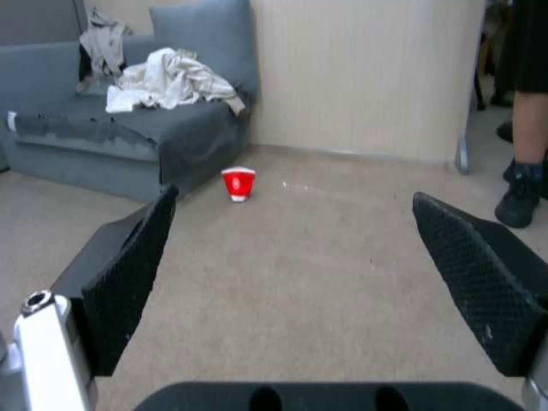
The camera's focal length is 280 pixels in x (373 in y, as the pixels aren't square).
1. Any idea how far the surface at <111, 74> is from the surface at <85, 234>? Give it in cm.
around 105.7 centimeters
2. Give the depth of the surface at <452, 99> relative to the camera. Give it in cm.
around 129.7 centimeters
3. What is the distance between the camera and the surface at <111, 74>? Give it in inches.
around 71.9 inches
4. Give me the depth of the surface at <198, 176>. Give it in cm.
around 135.0 centimeters
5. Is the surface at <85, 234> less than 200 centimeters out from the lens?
yes
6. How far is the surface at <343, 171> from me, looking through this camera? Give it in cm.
around 139.0 centimeters
